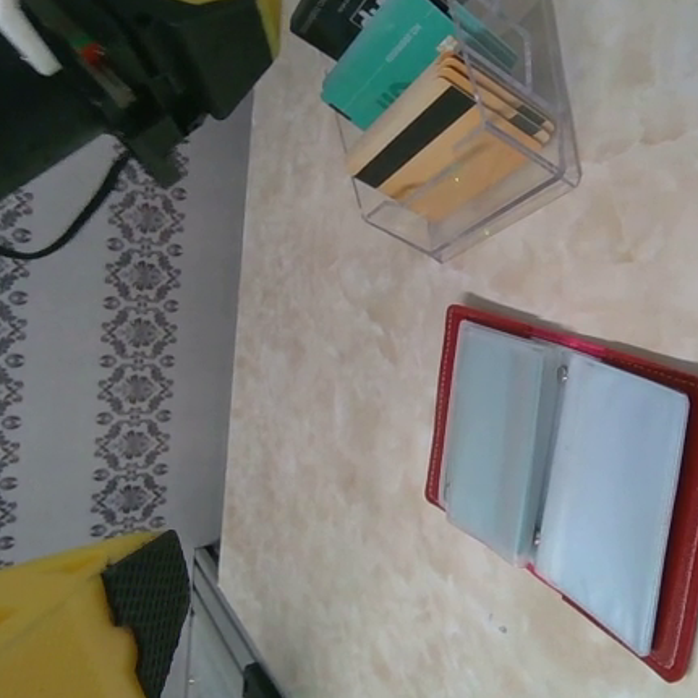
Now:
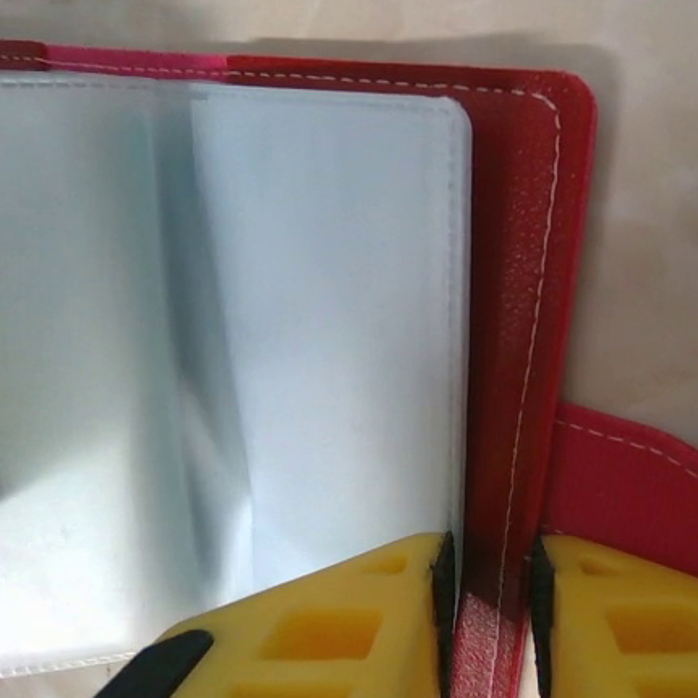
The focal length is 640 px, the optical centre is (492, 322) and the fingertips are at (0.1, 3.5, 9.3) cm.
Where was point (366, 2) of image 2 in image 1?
[649, 331]
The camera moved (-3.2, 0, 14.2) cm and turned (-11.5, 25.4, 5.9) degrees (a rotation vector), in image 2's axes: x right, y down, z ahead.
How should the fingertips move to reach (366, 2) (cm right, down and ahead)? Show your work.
In image 1: (649, 331)
Lens distortion: small
Without the rotation = (649, 331) rotated by (11.5, -25.4, -5.9) degrees = (353, 198)
Shift in y = 198 - 2 = 196 px
Pixels from centre = 198 - 322 = -124 px
Depth = (focal length · move down - pixels from centre · move ahead) / shift = (640 · 0 - (-124) · 14.2) / 196 = (0 - (-1760.8)) / 196 = 1760.8 / 196 = 9.0 cm
Right of the camera = (x - centre x) · depth / focal length = (366 - 492) · 9.0 / 640 = -1.8 cm
Down from the camera = (y - centre y) · depth / focal length = (2 - 322) · 9.0 / 640 = -4.5 cm
Offset = (right, down, depth) - fingertips = (-1.8, -4.5, 9.0) - (0.1, 3.5, 9.3) = (-1.9, -8.0, -0.3) cm
Between the fingers? no
